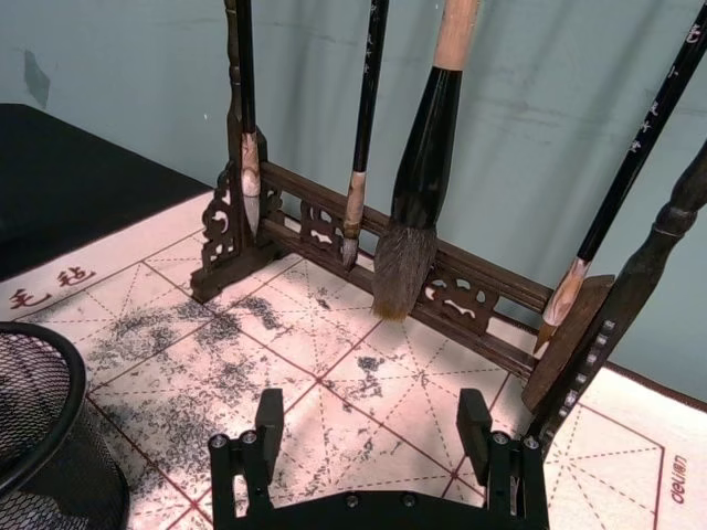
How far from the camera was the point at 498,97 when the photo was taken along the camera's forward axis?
0.968 feet

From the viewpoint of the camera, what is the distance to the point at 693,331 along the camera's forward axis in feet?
0.964

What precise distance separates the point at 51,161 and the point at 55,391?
0.401 m

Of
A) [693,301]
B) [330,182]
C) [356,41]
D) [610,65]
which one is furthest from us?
[330,182]

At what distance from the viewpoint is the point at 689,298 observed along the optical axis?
28.6 centimetres

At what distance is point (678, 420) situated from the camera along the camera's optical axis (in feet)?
0.944

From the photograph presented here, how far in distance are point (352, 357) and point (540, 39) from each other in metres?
0.239

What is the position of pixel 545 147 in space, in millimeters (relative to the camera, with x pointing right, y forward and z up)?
(132, 294, 80)

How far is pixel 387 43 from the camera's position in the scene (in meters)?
0.317

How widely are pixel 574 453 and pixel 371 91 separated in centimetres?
24.1

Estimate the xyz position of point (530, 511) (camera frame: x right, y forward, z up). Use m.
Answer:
(0.050, 0.119, -0.068)

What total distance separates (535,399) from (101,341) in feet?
0.914

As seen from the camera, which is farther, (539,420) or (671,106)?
(539,420)

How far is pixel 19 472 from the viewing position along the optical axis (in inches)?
5.31

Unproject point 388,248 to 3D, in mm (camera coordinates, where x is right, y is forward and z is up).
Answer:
(19, 224, 8)

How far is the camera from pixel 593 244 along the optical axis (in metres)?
0.179

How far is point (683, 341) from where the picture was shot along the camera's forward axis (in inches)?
11.79

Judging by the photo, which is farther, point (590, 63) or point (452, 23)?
point (590, 63)

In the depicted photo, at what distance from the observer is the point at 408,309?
248 mm

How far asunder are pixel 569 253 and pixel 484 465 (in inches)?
8.86

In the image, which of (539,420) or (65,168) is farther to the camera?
(65,168)

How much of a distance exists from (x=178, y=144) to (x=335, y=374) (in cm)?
34.8

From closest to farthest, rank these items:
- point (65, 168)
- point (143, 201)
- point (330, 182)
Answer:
point (330, 182) < point (143, 201) < point (65, 168)
